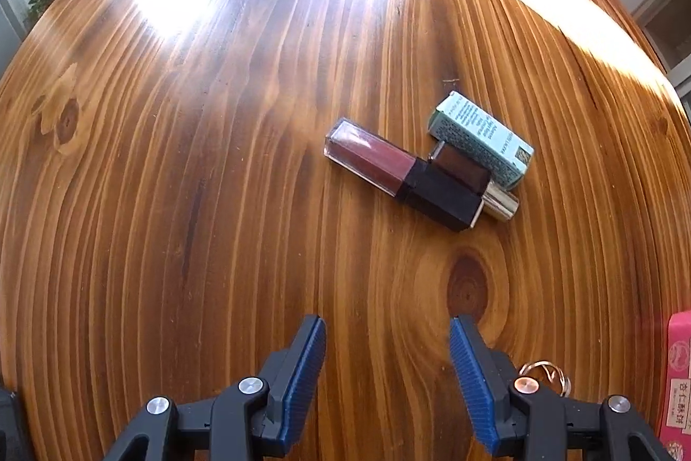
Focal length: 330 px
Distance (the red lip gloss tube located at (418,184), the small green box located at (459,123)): 0.05 m.
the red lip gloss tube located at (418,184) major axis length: 0.09 m.
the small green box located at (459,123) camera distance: 0.18 m.
